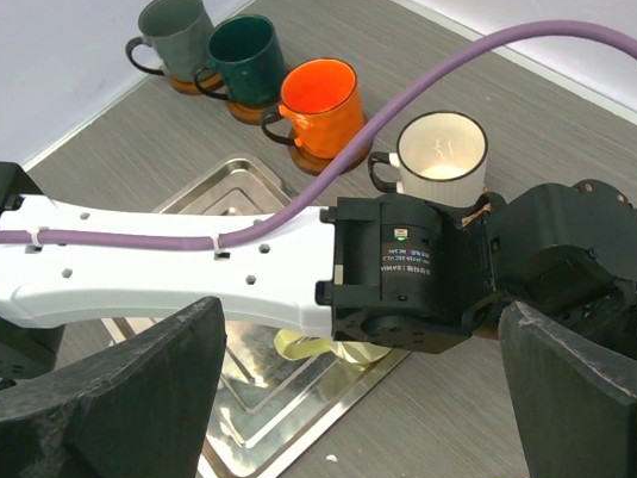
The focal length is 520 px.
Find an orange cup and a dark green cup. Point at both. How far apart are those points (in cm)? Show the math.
Orange cup: at (319, 106), depth ≈ 60.0 cm
Dark green cup: at (260, 76), depth ≈ 64.6 cm
Offset across the image ≈ 9.5 cm
Depth offset = 64.6 - 60.0 = 4.6 cm
Total distance = √(offset across the image² + depth offset²) = √(9.5² + 4.6²) = 10.6 cm
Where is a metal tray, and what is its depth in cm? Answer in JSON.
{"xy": [283, 398], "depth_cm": 51.2}
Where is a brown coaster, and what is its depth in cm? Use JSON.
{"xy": [207, 84], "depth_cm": 72.9}
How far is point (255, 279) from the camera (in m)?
0.27
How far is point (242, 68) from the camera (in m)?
0.63
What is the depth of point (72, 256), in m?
0.27
